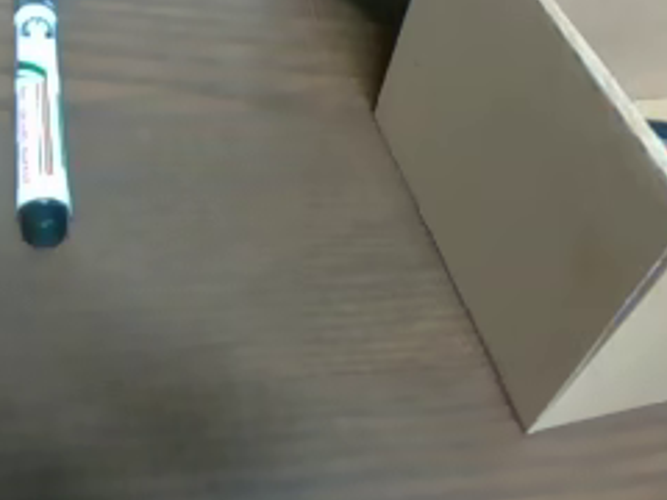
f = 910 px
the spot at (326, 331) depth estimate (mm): 275
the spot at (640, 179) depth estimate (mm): 205
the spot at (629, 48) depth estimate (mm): 352
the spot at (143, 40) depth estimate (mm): 338
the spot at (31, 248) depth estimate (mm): 270
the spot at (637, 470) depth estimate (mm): 269
